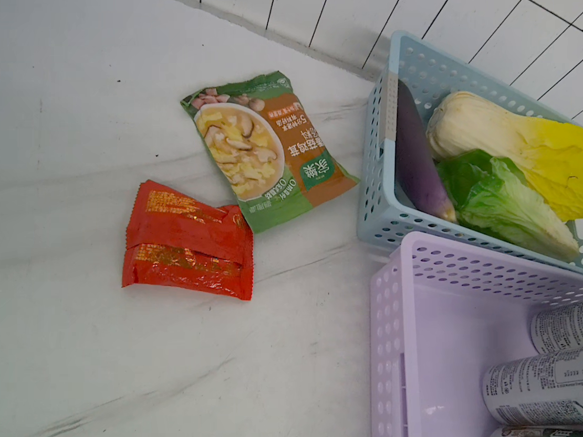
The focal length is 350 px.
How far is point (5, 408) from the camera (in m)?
0.223
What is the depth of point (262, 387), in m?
0.286
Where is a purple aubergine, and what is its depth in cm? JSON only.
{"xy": [416, 174], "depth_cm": 35.3}
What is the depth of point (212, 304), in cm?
29.0
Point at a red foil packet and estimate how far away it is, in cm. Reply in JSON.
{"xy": [189, 246], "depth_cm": 27.7}
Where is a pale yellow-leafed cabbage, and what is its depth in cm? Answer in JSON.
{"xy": [546, 145], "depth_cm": 39.1}
